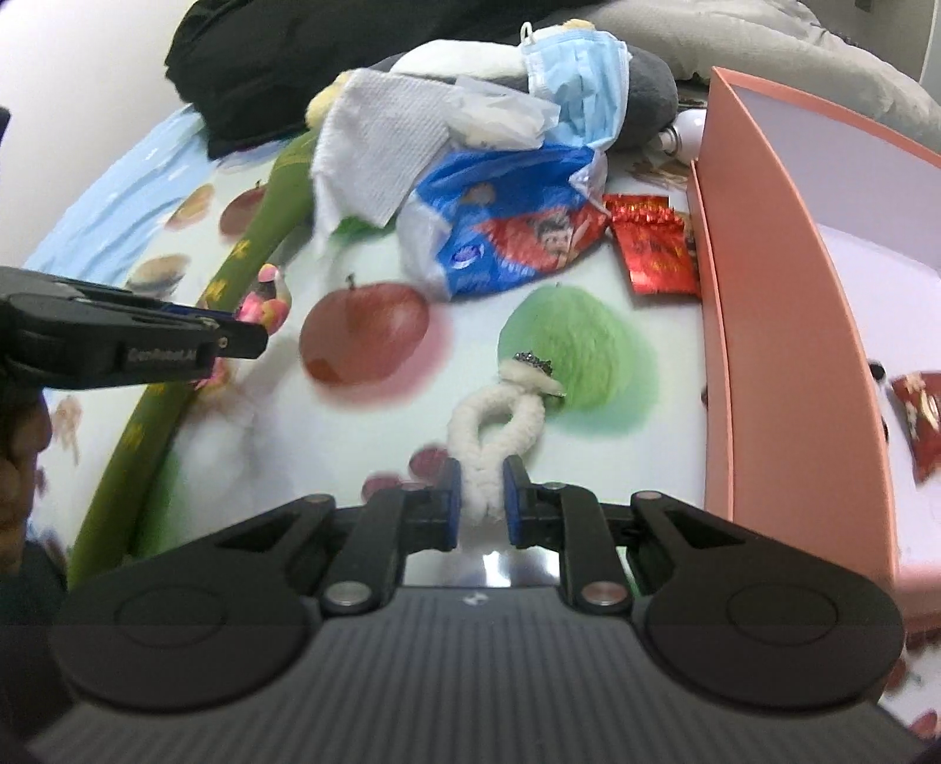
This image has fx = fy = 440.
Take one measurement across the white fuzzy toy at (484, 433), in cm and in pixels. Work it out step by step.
True size ~ 3.1 cm
Opposite edges: (452, 417), (523, 453)
Size in pixels = sqrt((523 - 452)**2 + (453 - 417)**2) = 80 px
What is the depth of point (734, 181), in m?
0.20
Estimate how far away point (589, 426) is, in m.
0.21
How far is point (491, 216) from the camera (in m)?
0.28
